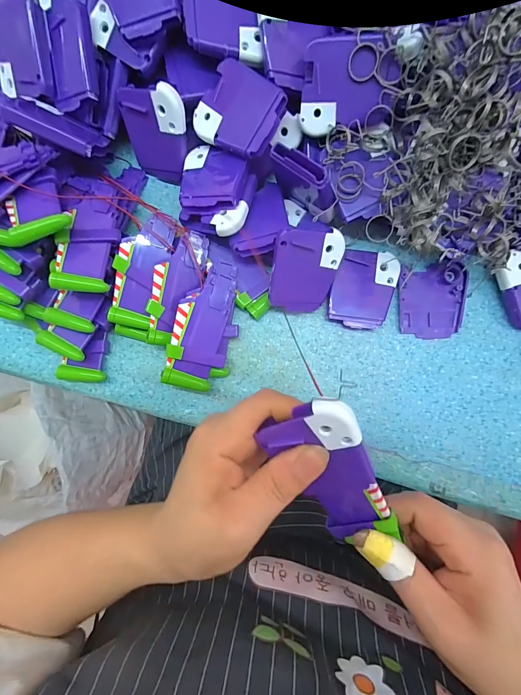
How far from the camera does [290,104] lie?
230 mm

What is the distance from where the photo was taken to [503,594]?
16.7 centimetres

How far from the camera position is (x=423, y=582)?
18.0 cm

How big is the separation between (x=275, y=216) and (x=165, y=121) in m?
0.103

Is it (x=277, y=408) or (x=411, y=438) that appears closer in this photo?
(x=277, y=408)

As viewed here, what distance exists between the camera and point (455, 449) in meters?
0.253

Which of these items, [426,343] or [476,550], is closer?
[476,550]

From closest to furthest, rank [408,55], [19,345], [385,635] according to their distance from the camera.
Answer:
[408,55]
[385,635]
[19,345]

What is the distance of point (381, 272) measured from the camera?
25.4 cm

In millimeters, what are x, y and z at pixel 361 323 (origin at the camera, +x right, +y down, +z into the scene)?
(80, -19, 253)

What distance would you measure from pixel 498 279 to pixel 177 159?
26.7 centimetres

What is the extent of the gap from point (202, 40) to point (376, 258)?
7.60 inches

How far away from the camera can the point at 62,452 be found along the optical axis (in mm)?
565

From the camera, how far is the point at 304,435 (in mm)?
160

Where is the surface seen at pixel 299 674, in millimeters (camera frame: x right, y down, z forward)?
(21, 176, 172)

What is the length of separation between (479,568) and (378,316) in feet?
0.541

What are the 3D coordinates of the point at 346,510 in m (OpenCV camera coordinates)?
(0.053, 0.100, 0.197)

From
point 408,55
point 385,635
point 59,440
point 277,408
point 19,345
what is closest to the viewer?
point 277,408

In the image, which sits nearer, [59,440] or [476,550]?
[476,550]

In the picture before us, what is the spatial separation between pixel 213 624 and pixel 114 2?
409mm

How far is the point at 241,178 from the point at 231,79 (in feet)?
0.211

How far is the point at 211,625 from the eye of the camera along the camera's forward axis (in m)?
0.200

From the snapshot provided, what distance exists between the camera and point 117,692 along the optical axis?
168 millimetres
